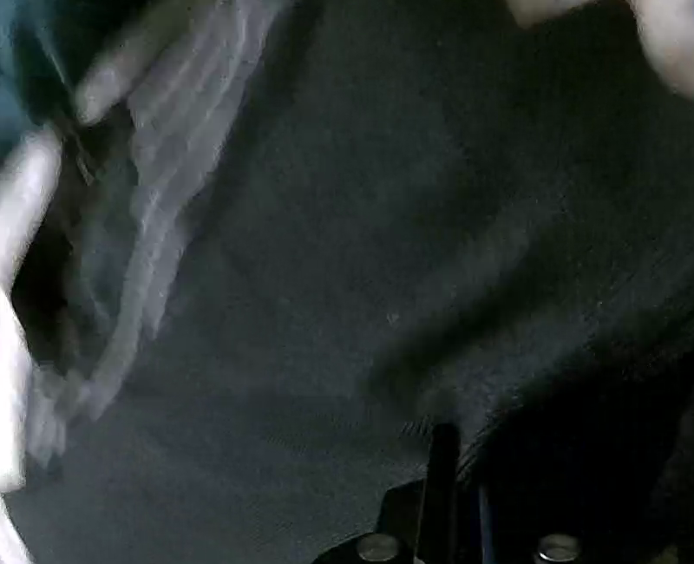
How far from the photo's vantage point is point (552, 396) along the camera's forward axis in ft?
0.341

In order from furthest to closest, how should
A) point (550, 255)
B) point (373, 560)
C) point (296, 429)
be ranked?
point (296, 429), point (550, 255), point (373, 560)

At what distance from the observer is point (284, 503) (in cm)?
14.9

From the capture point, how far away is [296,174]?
151mm

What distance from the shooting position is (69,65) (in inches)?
9.12

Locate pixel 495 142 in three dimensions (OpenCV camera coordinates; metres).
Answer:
(0.033, -0.033, 0.118)

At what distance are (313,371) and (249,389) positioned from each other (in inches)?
1.05

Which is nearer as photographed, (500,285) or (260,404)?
(500,285)

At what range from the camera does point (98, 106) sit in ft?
0.759

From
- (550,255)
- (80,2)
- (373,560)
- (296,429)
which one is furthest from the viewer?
(80,2)

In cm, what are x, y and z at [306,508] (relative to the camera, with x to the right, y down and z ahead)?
(-1.4, 6.4, 14.5)

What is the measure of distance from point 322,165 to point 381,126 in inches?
0.80

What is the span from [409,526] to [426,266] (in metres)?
0.061

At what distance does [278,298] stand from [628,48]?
115mm

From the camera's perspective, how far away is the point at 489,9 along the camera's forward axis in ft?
0.406

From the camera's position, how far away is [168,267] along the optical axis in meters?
0.184

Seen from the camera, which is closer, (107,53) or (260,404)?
(260,404)

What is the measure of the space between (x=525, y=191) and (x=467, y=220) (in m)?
0.015

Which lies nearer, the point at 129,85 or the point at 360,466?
the point at 360,466

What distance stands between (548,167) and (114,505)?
0.679 ft

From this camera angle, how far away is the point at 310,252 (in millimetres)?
147

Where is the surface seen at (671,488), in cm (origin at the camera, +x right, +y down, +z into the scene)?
(6.4, 4.2, 8.8)

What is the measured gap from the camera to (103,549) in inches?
7.88
